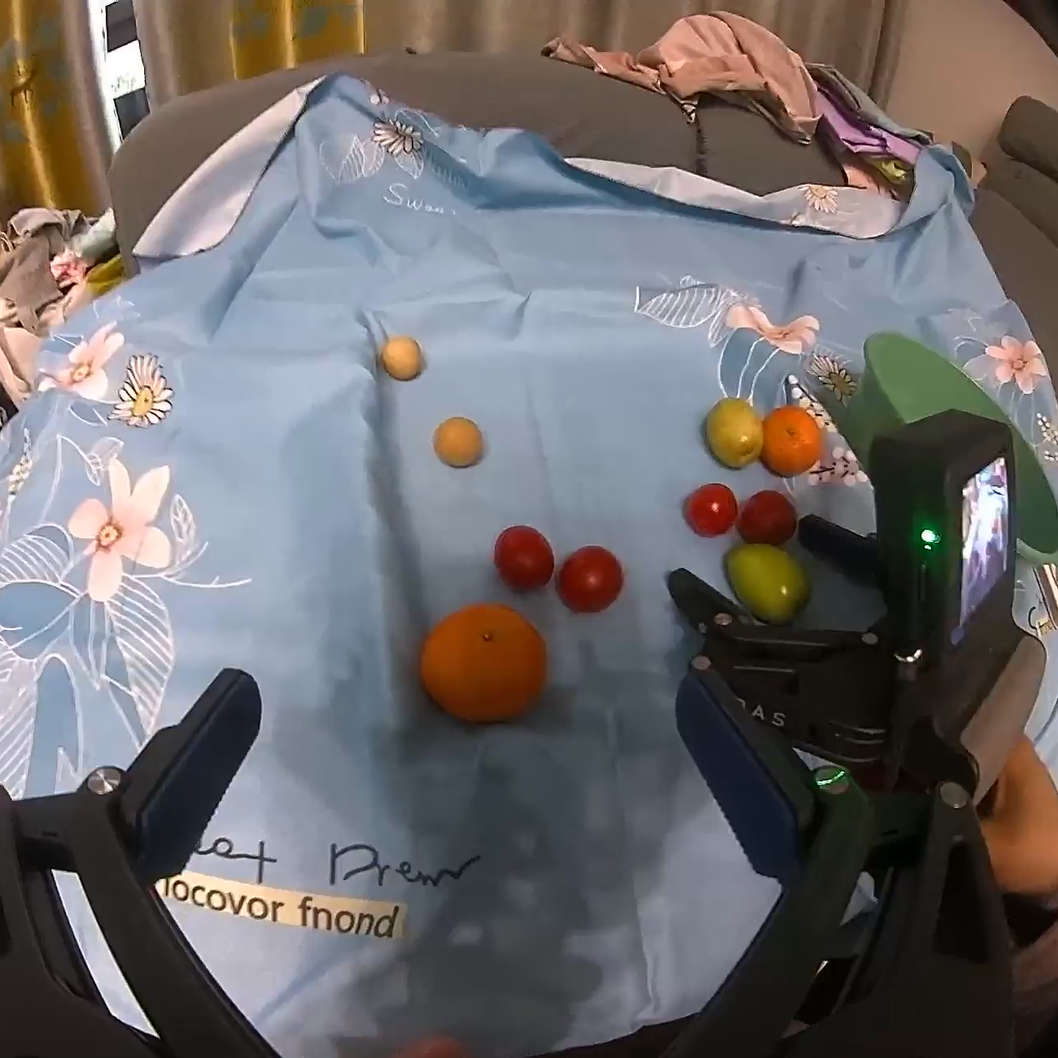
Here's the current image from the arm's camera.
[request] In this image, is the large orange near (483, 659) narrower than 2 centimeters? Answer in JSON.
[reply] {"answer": false}
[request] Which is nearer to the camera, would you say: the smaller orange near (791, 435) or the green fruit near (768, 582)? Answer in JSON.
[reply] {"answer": "green fruit"}
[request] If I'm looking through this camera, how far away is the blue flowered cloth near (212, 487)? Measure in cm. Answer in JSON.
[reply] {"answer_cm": 24.7}
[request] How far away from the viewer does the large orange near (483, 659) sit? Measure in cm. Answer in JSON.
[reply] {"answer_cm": 16.4}
